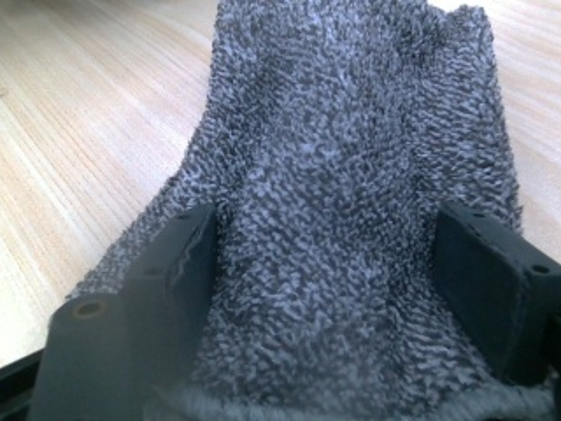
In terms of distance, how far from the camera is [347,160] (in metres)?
0.096

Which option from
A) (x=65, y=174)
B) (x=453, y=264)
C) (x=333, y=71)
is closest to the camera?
(x=453, y=264)

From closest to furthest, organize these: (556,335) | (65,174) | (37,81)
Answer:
(556,335)
(65,174)
(37,81)

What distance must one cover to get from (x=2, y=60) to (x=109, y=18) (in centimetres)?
5.1

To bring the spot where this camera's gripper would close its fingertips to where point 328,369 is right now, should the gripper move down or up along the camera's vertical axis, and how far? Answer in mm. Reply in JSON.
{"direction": "down", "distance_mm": 27}

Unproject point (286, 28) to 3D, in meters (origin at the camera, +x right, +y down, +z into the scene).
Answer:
(0.002, -0.060, 0.125)

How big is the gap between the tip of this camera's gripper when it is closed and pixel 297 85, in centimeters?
4.5

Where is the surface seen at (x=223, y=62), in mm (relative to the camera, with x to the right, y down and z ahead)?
(-19, -49, 126)

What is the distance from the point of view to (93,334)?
0.058 metres

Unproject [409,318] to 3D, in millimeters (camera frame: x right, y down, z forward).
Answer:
(29, 24, 86)

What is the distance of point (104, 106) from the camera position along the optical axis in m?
0.155

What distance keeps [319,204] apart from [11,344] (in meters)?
0.096

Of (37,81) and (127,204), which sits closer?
(127,204)

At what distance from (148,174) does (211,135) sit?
38mm

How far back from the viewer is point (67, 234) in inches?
4.97

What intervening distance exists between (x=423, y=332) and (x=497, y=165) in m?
0.048

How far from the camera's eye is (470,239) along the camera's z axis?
0.079 meters

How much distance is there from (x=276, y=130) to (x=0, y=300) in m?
0.097

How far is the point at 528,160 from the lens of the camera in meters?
0.125

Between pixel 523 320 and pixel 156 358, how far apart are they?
2.59 inches

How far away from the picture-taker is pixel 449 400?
0.073m

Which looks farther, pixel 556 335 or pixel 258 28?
pixel 258 28

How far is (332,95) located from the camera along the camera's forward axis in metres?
0.107

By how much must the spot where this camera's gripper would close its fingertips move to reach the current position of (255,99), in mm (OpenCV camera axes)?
(-20, -41, 6)

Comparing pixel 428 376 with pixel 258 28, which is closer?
pixel 428 376

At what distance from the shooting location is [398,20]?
0.123 meters

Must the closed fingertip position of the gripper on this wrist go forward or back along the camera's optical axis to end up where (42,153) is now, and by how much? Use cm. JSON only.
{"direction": "forward", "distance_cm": 3.3}
